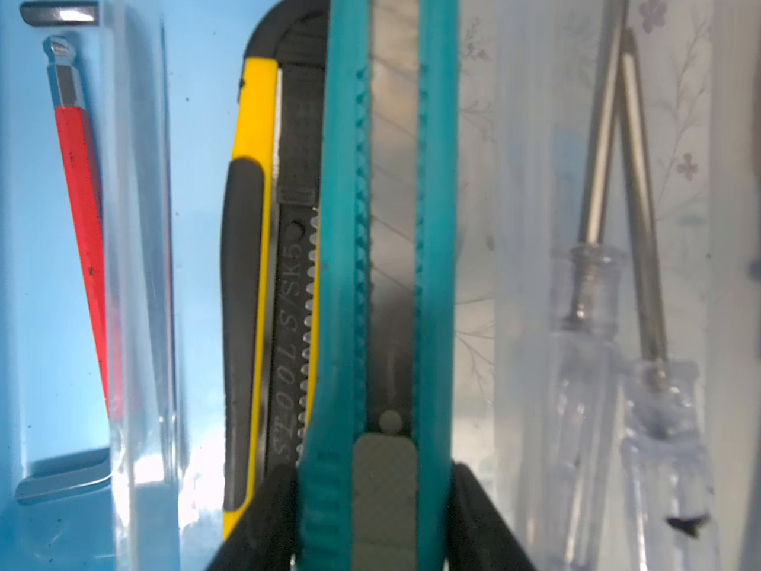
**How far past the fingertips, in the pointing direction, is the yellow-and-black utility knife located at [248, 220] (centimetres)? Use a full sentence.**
Only counting the approach direction, the yellow-and-black utility knife located at [248, 220] is forward of the fingertip plane by 3.5 cm.

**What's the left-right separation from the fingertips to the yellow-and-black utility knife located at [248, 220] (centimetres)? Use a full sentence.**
Measured left/right from the fingertips, the yellow-and-black utility knife located at [248, 220] sits 3.1 cm left.

